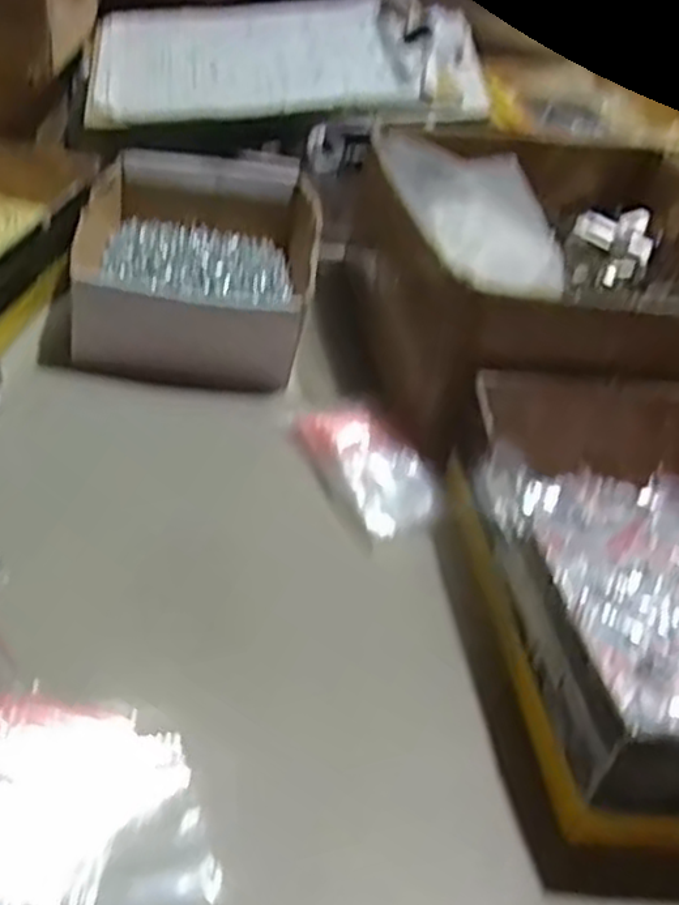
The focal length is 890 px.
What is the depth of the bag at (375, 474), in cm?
53.6
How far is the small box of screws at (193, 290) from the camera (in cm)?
68.0
